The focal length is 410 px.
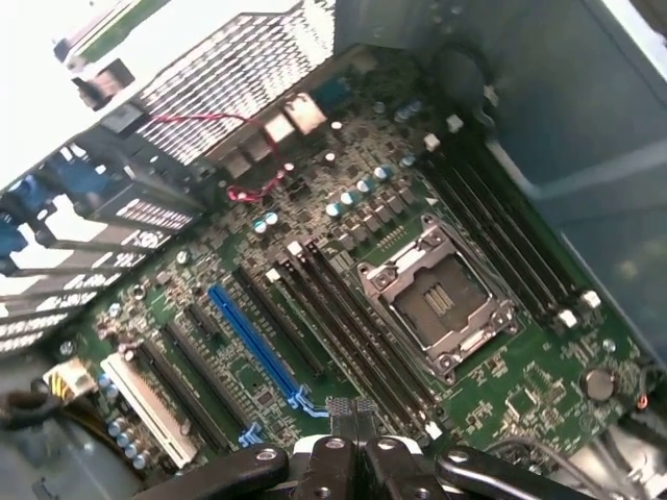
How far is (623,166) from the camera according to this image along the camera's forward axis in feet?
0.640

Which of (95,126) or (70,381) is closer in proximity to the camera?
(95,126)

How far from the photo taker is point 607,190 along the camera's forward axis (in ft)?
0.703

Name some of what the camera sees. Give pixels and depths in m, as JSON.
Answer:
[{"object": "motherboard", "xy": [344, 208], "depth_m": 0.283}]

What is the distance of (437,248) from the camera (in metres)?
0.277

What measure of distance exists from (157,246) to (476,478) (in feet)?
0.801

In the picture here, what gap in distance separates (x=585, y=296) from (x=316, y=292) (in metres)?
0.178

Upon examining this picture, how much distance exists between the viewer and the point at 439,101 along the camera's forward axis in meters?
0.286

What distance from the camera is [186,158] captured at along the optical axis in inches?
9.37

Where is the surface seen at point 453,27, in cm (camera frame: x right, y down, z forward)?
(6.8, -12.8, 22.9)

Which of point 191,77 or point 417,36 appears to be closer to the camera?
point 191,77

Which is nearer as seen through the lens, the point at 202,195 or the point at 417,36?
the point at 417,36

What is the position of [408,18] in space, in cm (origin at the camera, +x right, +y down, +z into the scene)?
(3.9, -12.1, 20.8)

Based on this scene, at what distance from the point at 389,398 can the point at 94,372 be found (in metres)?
0.202

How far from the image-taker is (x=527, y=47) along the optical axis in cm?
19.8

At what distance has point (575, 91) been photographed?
19.1 centimetres

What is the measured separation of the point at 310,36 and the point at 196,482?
20.8 cm

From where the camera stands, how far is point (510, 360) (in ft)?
0.926
